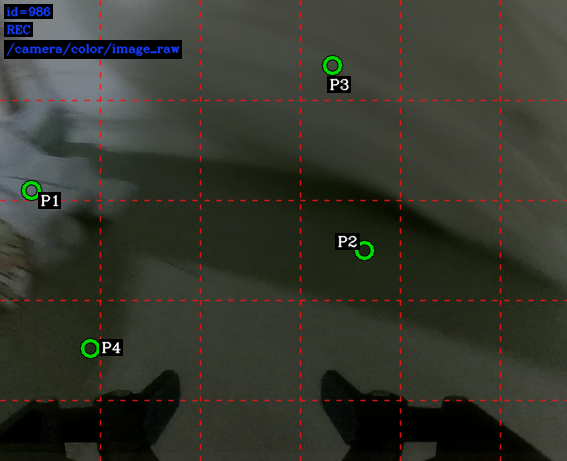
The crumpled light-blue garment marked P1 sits nine inches from the camera.
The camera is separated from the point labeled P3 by ten inches.
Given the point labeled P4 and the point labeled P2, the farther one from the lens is the point labeled P2.
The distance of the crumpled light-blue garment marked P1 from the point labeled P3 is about eleven inches.
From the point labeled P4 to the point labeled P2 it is ten inches.
